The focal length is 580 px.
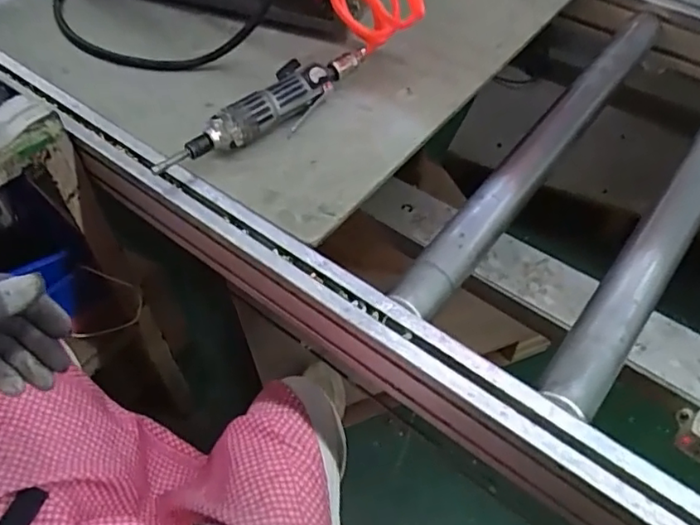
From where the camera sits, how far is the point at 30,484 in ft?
1.597

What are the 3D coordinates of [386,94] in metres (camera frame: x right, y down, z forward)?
(0.040, -0.192, 0.673)

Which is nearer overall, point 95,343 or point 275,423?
point 275,423

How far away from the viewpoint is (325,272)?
52.6cm

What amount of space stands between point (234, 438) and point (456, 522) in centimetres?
66.6

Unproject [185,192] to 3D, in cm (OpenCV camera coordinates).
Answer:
(-16.9, -7.1, 58.3)

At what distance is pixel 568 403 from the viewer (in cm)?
46.8

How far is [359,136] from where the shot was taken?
2.057ft

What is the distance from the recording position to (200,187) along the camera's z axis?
1.923 ft

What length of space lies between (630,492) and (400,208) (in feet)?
1.765

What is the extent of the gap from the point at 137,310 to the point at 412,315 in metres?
0.529

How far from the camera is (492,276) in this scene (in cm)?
81.6

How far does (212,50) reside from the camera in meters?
0.687

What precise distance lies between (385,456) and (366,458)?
1.52 inches

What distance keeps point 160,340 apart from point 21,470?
0.474m

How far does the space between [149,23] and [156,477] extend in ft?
1.873

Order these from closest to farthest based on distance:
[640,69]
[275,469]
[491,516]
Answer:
[275,469], [491,516], [640,69]

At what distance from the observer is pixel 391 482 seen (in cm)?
112.8

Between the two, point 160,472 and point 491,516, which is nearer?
point 160,472

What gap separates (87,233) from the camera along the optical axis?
0.726m

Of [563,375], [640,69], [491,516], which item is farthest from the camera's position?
[640,69]

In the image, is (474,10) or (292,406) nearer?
(292,406)

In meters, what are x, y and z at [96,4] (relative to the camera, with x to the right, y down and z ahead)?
(-0.352, -0.356, 0.786)
